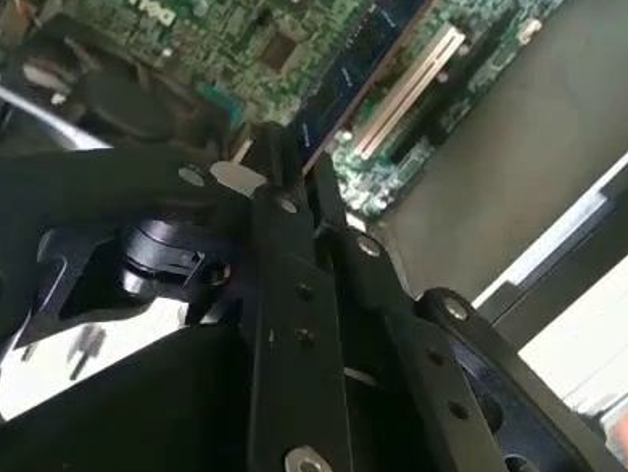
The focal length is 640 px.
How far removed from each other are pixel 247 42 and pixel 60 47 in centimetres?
11.4

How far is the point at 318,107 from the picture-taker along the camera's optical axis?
5.86 inches

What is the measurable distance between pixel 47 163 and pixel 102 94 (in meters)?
0.166

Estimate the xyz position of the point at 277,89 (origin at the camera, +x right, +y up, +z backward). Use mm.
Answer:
(-21, 83, -355)

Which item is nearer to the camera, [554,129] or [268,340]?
[268,340]

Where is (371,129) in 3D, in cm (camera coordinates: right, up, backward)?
(3.2, 6.0, -35.6)

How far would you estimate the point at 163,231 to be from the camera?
0.106 m

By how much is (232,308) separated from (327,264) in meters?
0.025

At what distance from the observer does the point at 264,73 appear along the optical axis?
0.349 meters

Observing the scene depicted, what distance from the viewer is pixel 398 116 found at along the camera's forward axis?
0.352 metres

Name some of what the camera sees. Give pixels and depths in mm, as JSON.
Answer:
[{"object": "ram", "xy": [398, 0], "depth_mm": 138}]

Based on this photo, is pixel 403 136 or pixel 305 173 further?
pixel 403 136

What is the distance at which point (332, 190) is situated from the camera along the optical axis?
0.459 feet

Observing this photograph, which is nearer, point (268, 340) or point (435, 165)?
point (268, 340)

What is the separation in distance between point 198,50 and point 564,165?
0.194 meters

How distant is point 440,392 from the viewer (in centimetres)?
8.3

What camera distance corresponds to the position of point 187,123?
0.278 meters

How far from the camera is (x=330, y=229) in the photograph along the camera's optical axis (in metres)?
0.125
